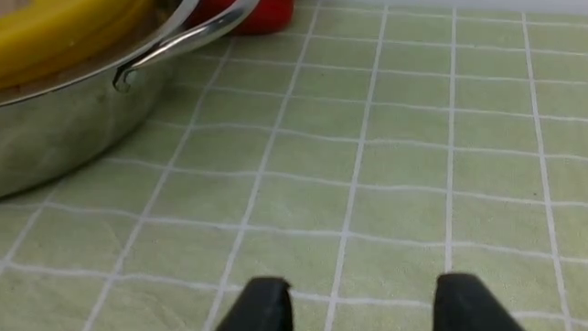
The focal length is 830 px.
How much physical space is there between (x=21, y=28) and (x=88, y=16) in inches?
1.29

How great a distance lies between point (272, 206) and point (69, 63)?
115 mm

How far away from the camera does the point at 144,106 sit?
0.428m

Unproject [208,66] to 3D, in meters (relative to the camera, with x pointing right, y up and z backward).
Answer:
(-0.053, 0.062, -0.517)

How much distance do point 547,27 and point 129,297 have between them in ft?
1.115

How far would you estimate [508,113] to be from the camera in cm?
46.3

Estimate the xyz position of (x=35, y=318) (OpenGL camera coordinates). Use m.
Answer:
(-0.105, -0.062, -0.348)

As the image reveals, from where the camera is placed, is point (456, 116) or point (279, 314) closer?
point (279, 314)

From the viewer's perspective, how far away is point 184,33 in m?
0.394

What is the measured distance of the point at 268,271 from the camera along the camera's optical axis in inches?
14.44

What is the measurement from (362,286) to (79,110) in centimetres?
14.9

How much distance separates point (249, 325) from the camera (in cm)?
9.9

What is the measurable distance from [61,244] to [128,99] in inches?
2.92

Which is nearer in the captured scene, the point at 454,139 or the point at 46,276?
the point at 46,276

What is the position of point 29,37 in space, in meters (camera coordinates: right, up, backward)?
(-0.114, 0.056, -0.364)

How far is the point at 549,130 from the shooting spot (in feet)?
1.471

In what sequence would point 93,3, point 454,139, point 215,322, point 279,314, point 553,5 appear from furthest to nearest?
1. point 553,5
2. point 454,139
3. point 93,3
4. point 215,322
5. point 279,314

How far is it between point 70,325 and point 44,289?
0.025 meters

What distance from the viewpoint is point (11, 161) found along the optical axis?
0.379 meters

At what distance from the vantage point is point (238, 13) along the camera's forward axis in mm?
416

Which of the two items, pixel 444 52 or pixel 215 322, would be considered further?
pixel 444 52

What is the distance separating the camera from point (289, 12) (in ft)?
1.789

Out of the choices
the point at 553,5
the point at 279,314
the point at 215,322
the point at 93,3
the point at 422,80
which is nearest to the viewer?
the point at 279,314
